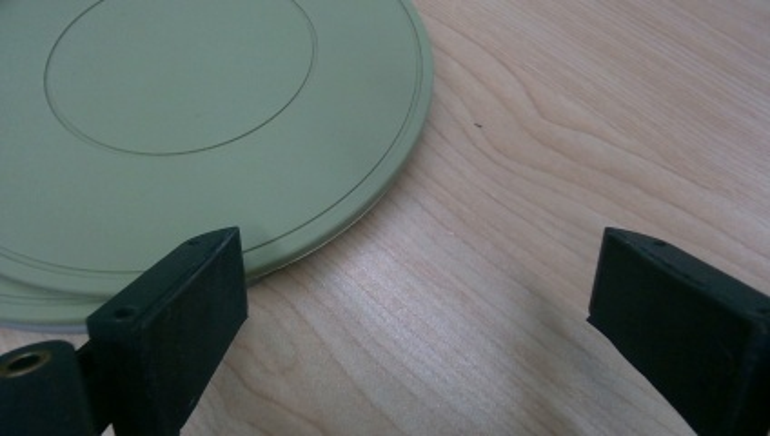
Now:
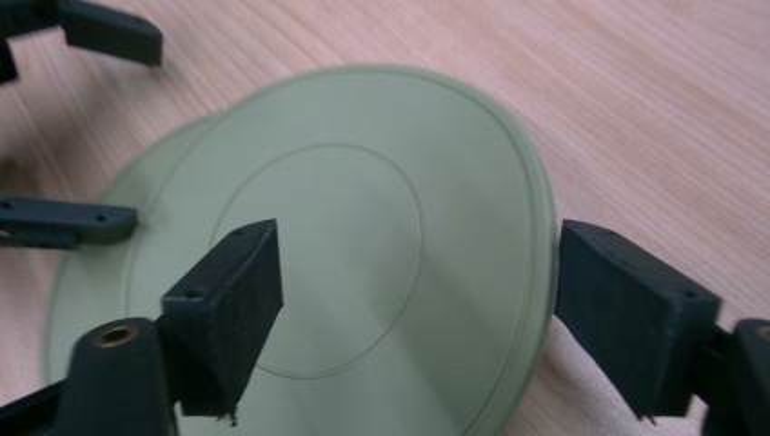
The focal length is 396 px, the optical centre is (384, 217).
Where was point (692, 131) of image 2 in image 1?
[580, 0]
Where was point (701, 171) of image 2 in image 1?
[590, 23]
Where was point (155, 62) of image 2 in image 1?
out of view
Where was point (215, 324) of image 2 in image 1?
on the gripper
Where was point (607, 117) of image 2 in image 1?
out of view
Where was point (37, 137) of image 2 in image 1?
out of view
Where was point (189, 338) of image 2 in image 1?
on the gripper
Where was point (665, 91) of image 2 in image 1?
out of view
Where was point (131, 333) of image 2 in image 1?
on the gripper
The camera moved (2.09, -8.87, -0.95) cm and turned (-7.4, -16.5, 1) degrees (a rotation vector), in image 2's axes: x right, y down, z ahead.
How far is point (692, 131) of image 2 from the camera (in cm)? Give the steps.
Match in image 1: (580, 0)
Lens distortion: small
Without the rotation = (580, 0) rotated by (7.4, 16.5, -1) degrees = (778, -142)
Parallax in y = -142 - 131 = -273 px
Pixels from centre = -142 - 217 = -359 px
Depth = (focal length * move down - pixels from centre * move ahead) / parallax = (396 * (-8.87) - (-359) * (-0.95)) / (-273) = (-3512.52 - 341.05) / (-273) = -3853.57 / (-273) = 14.1 cm
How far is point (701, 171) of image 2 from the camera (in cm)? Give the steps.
Match in image 1: (590, 23)
Lens distortion: small
Without the rotation = (590, 23) rotated by (7.4, 16.5, -1) degrees = (792, -111)
Parallax in y = -111 - 171 = -282 px
Pixels from centre = -111 - 217 = -328 px
Depth = (focal length * move down - pixels from centre * move ahead) / parallax = (396 * (-8.87) - (-328) * (-0.95)) / (-282) = (-3512.52 - 311.6) / (-282) = -3824.12 / (-282) = 13.6 cm
